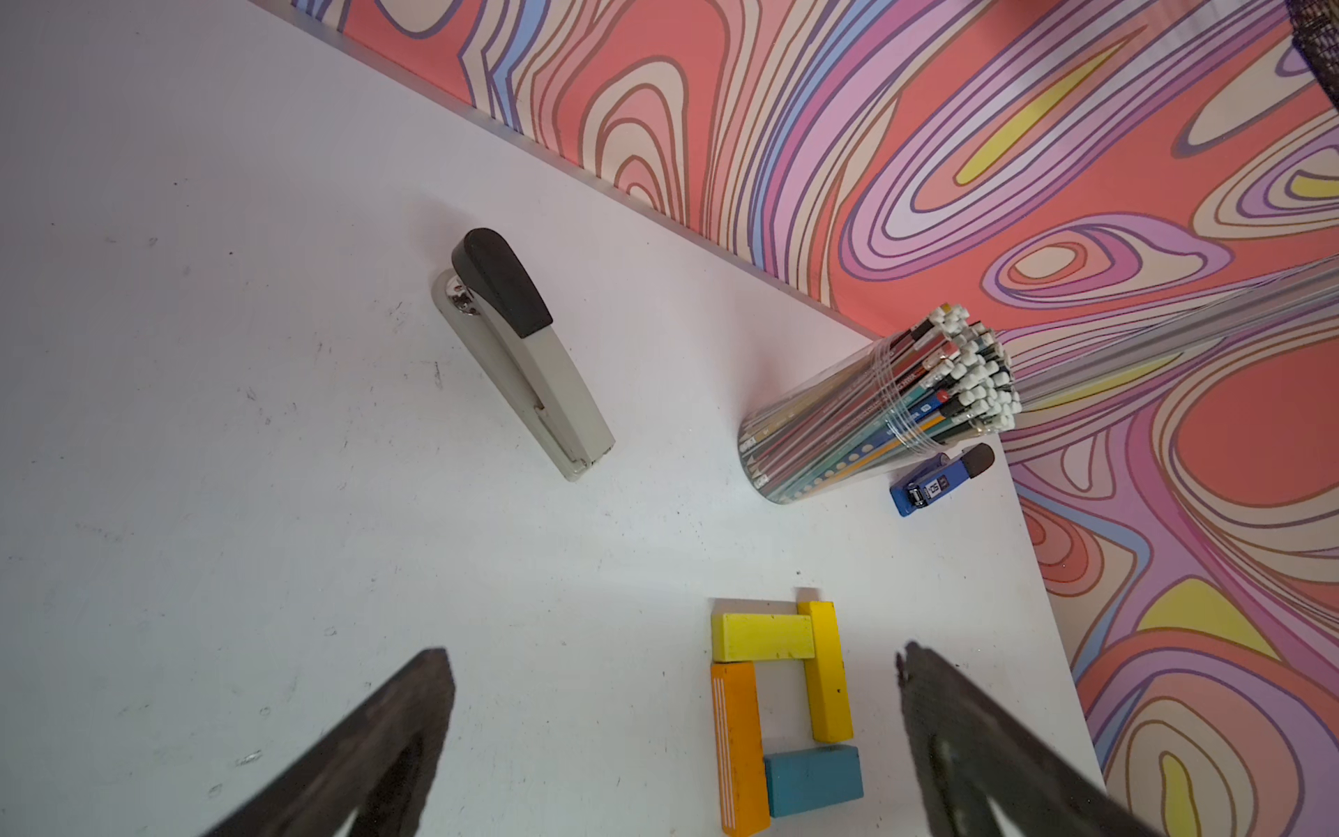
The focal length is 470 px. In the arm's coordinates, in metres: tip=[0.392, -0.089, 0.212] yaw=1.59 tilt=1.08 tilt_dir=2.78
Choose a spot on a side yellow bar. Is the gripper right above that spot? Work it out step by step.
Side yellow bar: pixel (825, 669)
Spot straight below the gripper: (452, 679)
Gap right in the image: about 0.261 m
Gap up in the image: about 0.006 m
Image right, in the arm's axes = (cos(yaw), sin(yaw)) = (cos(1.59), sin(1.59)) = (-0.019, 1.000)
Image up, in the arm's axes = (-sin(yaw), cos(yaw)) = (-1.000, -0.019)
Move = gap right * image right + gap up * image up = 0.261 * (-0.019, 1.000) + 0.006 * (-1.000, -0.019) = (-0.011, 0.261) m
Goal = tip + move = (0.392, -0.089) + (-0.011, 0.261) = (0.381, 0.172) m
Length of the move = sqrt((-0.011)^2 + 0.261^2) = 0.261 m
Lined up (within 0.02 m)? 0.261 >= 0.02, so no
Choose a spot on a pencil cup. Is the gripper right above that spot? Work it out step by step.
Pencil cup: pixel (839, 431)
Spot straight below the gripper: (452, 679)
Gap right in the image: about 0.203 m
Gap up in the image: about 0.143 m
Image right, in the arm's axes = (cos(yaw), sin(yaw)) = (cos(1.59), sin(1.59)) = (-0.019, 1.000)
Image up, in the arm's axes = (-sin(yaw), cos(yaw)) = (-1.000, -0.019)
Move = gap right * image right + gap up * image up = 0.203 * (-0.019, 1.000) + 0.143 * (-1.000, -0.019) = (-0.147, 0.200) m
Goal = tip + move = (0.392, -0.089) + (-0.147, 0.200) = (0.245, 0.111) m
Length of the move = sqrt((-0.147)^2 + 0.200^2) = 0.248 m
Lined up (within 0.02 m)? 0.248 >= 0.02, so no
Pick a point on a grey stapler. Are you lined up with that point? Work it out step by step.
Grey stapler: pixel (490, 303)
Spot straight below the gripper: (452, 679)
Gap right in the image: about -0.028 m, after correcting for the viewing angle (in raw pixels, the point is right of the landing spot)
Gap up in the image: about 0.178 m
Image right, in the arm's axes = (cos(yaw), sin(yaw)) = (cos(1.59), sin(1.59)) = (-0.019, 1.000)
Image up, in the arm's axes = (-sin(yaw), cos(yaw)) = (-1.000, -0.019)
Move = gap right * image right + gap up * image up = -0.028 * (-0.019, 1.000) + 0.178 * (-1.000, -0.019) = (-0.177, -0.031) m
Goal = tip + move = (0.392, -0.089) + (-0.177, -0.031) = (0.215, -0.120) m
Length of the move = sqrt((-0.177)^2 + (-0.031)^2) = 0.180 m
Lined up (within 0.02 m)? 0.180 >= 0.02, so no
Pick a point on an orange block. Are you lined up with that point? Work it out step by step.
Orange block: pixel (741, 704)
Spot straight below the gripper: (452, 679)
Gap right in the image: about 0.178 m
Gap up in the image: about -0.013 m
Image right, in the arm's axes = (cos(yaw), sin(yaw)) = (cos(1.59), sin(1.59)) = (-0.019, 1.000)
Image up, in the arm's axes = (-sin(yaw), cos(yaw)) = (-1.000, -0.019)
Move = gap right * image right + gap up * image up = 0.178 * (-0.019, 1.000) + (-0.013) * (-1.000, -0.019) = (0.010, 0.178) m
Goal = tip + move = (0.392, -0.089) + (0.010, 0.178) = (0.402, 0.089) m
Length of the move = sqrt(0.010^2 + 0.178^2) = 0.178 m
Lined up (within 0.02 m)? 0.178 >= 0.02, so no
